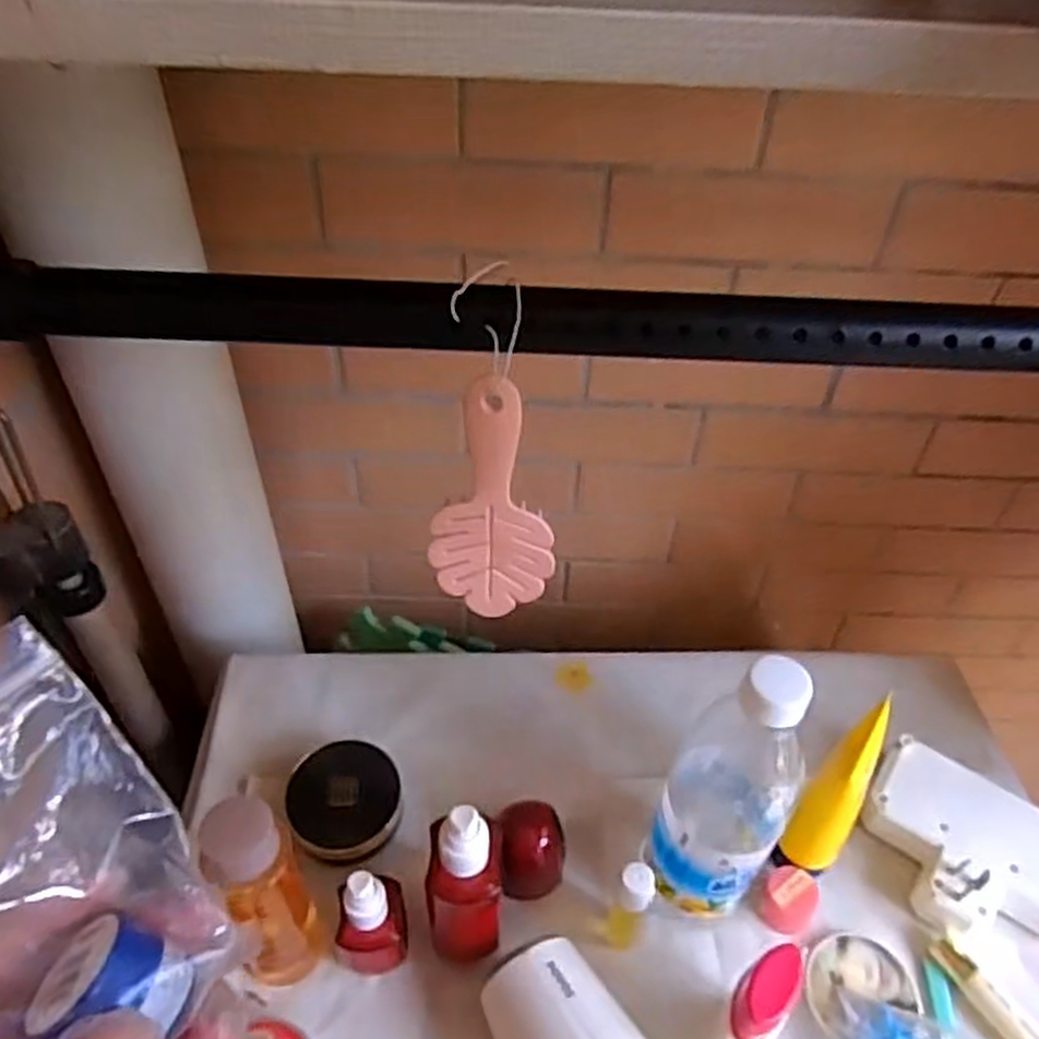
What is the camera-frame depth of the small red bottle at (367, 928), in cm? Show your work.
Opposite edges: (368, 871), (368, 975)
Real size across the view ≈ 5.8 cm
Apparent size = 975 − 871 = 104 px
Focal length ≈ 840 px
Depth = focal length × real size / apparent size = 840 × 5.8 / 104 = 46.8 cm
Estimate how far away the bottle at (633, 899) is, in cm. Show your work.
Opposite edges: (646, 863), (615, 948)
Real size across the view ≈ 5.2 cm
Apparent size = √((646 − 615)² + (948 − 863)²) = 90 px
Depth = focal length × real size / apparent size = 840 × 5.2 / 90 = 48.5 cm
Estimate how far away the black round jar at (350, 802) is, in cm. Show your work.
Opposite edges: (343, 740), (343, 865)
Real size across the view ≈ 8.3 cm
Apparent size = 865 − 740 = 125 px
Depth = focal length × real size / apparent size = 840 × 8.3 / 125 = 55.8 cm
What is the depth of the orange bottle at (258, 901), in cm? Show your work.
Opposite edges: (221, 800), (305, 977)
Real size across the view ≈ 10.7 cm
Apparent size = √((305 − 221)² + (977 − 800)²) = 196 px
Depth = focal length × real size / apparent size = 840 × 10.7 / 196 = 45.9 cm
